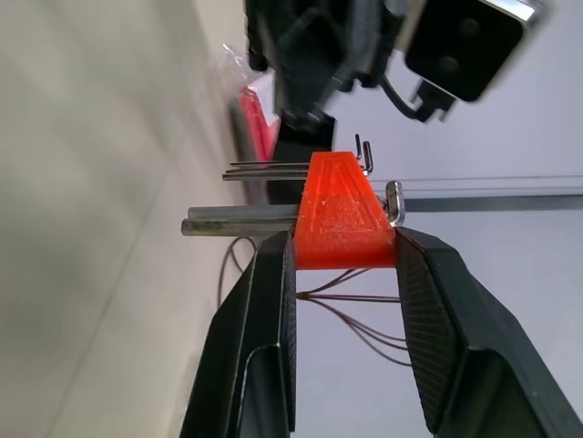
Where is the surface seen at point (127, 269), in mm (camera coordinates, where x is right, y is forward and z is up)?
(-96, 217, -31)

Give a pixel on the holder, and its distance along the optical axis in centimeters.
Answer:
(344, 222), 10.4 centimeters

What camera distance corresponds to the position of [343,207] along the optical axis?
11.0 centimetres

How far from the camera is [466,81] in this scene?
161mm

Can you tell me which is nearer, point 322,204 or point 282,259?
point 282,259

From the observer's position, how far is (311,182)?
0.387 ft

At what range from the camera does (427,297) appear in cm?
7.2

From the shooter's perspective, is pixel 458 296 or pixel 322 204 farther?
pixel 322 204

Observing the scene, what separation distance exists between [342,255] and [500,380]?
0.152ft

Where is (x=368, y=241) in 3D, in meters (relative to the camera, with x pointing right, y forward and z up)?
(0.022, 0.097, -0.006)

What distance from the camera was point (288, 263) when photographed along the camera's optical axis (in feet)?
0.271

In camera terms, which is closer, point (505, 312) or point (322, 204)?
point (505, 312)

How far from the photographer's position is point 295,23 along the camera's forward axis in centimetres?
10.6

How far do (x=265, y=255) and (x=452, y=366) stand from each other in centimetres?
4.2

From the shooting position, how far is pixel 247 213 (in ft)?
0.385

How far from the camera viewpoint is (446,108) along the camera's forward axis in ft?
0.632

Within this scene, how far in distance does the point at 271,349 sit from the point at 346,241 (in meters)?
0.045

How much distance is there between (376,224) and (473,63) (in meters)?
0.101
